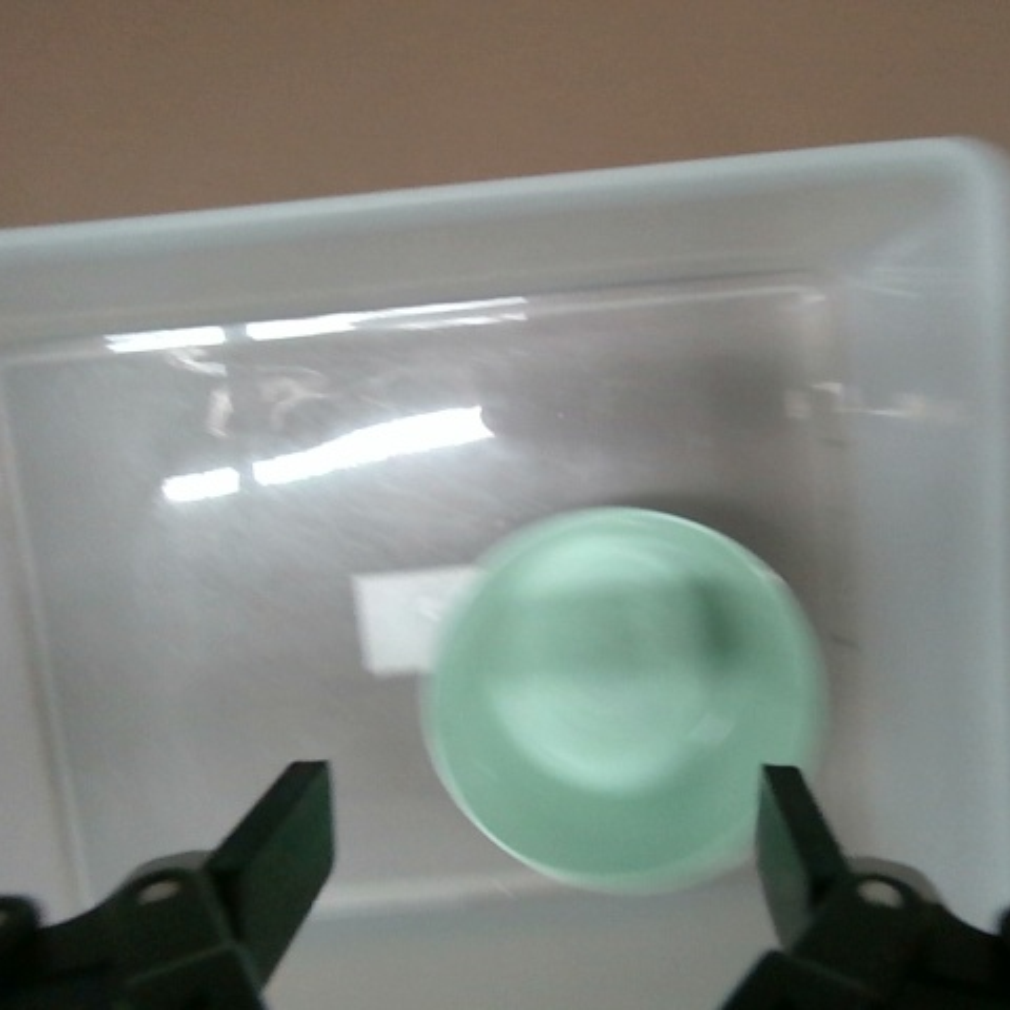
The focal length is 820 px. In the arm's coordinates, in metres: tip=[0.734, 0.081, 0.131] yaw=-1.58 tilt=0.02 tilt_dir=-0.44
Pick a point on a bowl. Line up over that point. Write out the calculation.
Bowl: pixel (625, 695)
Going straight down, the gripper lands at: (565, 659)
Error right in the image ≈ 0.022 m
Error up in the image ≈ -0.014 m
Image right, in the arm's axes = (cos(yaw), sin(yaw)) = (cos(-1.58), sin(-1.58)) = (-0.009, -1.000)
Image up, in the arm's axes = (-sin(yaw), cos(yaw)) = (1.000, -0.009)
Move = error right × image right + error up × image up = 0.022 × (-0.009, -1.000) + (-0.014) × (1.000, -0.009) = (-0.014, -0.022) m
Goal = tip + move = (0.734, 0.081) + (-0.014, -0.022) = (0.720, 0.059) m
Distance to move = √((-0.014)² + (-0.022)²) = 0.026 m
Lined up before the move (within 0.02 m)? 0.026 ≥ 0.02, so no
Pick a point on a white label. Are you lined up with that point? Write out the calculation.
White label: pixel (392, 623)
Going straight down, the gripper lands at: (565, 659)
Error right in the image ≈ -0.061 m
Error up in the image ≈ 0.014 m
Image right, in the arm's axes = (cos(yaw), sin(yaw)) = (cos(-1.58), sin(-1.58)) = (-0.009, -1.000)
Image up, in the arm's axes = (-sin(yaw), cos(yaw)) = (1.000, -0.009)
Move = error right × image right + error up × image up = -0.061 × (-0.009, -1.000) + 0.014 × (1.000, -0.009) = (0.015, 0.061) m
Goal = tip + move = (0.734, 0.081) + (0.015, 0.061) = (0.749, 0.142) m
Distance to move = √(0.015² + 0.061²) = 0.063 m
Lined up (within 0.02 m)? 0.063 ≥ 0.02, so no
